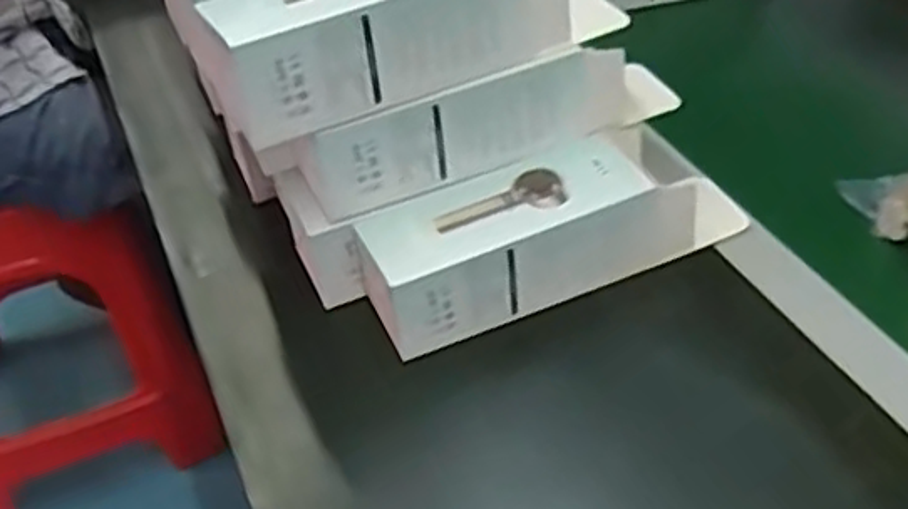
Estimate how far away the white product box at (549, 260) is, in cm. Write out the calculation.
Endpoints: (375, 312), (715, 185)
True span ≈ 21.0 cm
Span in the image = √((715 - 375)² + (312 - 185)²) = 363 px
Focal length ≈ 950 px
Depth = focal length × true span / span in the image = 950 × 21.0 / 363 = 55.0 cm
